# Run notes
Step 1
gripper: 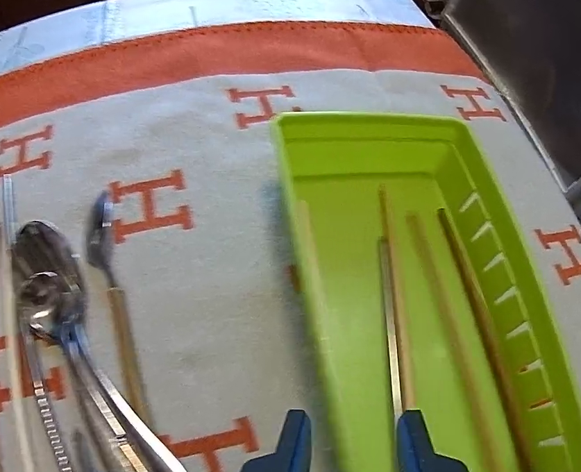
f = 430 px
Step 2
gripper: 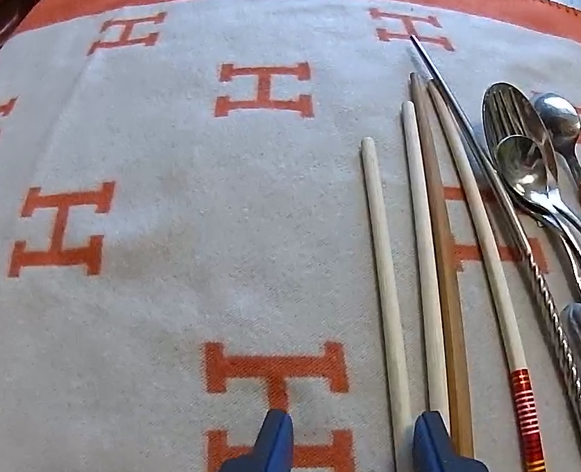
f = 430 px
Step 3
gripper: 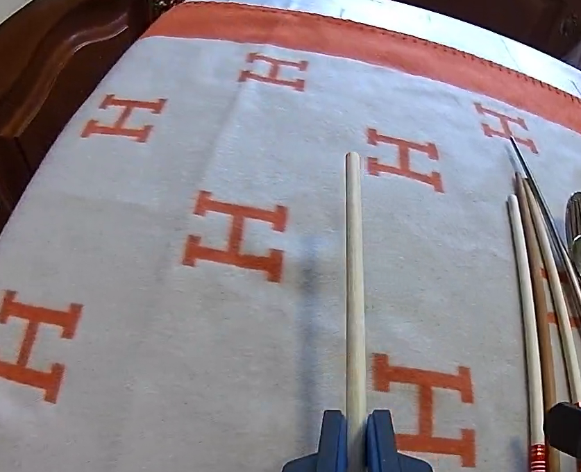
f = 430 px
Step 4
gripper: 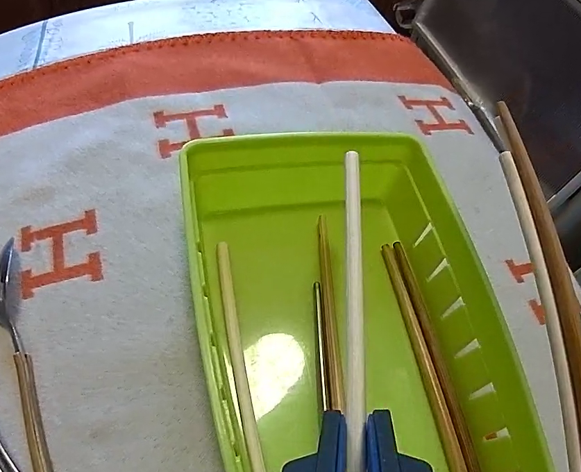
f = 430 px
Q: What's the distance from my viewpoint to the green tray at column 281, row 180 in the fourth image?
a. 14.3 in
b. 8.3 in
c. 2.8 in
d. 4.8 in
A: b. 8.3 in
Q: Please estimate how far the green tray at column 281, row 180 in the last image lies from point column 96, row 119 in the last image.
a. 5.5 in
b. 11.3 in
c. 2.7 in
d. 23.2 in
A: a. 5.5 in
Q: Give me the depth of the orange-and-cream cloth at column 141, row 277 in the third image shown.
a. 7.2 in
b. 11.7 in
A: a. 7.2 in
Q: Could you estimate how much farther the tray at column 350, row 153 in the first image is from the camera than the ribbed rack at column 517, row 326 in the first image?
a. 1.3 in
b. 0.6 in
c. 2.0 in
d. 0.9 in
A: c. 2.0 in
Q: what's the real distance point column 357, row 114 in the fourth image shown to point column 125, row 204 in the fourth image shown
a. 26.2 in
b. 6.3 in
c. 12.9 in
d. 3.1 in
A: b. 6.3 in
